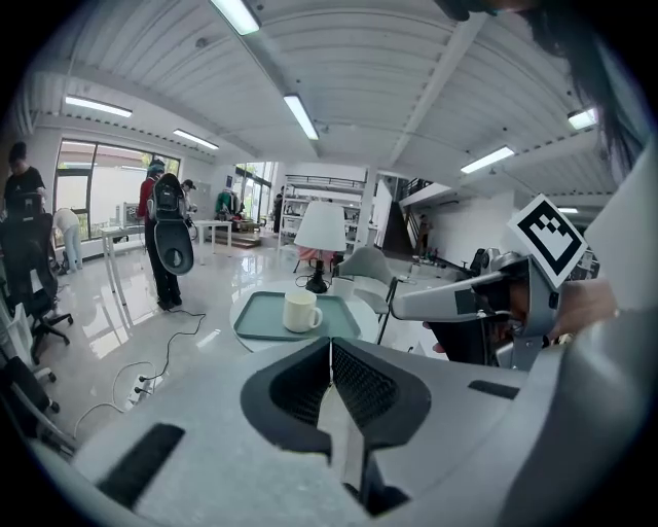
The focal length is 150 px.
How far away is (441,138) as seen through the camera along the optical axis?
78.22 inches

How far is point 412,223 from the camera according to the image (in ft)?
18.391

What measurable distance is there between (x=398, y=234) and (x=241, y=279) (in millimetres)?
5548

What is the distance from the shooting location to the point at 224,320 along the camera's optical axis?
1.238m

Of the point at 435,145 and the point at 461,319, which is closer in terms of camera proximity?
the point at 461,319

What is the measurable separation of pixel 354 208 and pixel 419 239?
11.257ft

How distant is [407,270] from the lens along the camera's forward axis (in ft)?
13.668

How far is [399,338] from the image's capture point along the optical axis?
132.5cm

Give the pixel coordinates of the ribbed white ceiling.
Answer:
[391,73]

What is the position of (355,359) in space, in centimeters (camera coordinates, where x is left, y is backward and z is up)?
(-1.5, -8.1, -5.6)

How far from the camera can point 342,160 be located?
3.616m

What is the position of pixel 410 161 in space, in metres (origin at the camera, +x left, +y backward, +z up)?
(-2.020, -3.224, 2.537)

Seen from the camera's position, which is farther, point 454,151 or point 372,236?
point 372,236

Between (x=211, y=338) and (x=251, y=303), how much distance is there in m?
0.977

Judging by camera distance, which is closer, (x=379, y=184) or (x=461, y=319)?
(x=461, y=319)

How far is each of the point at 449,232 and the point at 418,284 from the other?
3.178 metres

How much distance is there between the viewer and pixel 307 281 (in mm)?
670

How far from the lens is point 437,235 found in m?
5.421
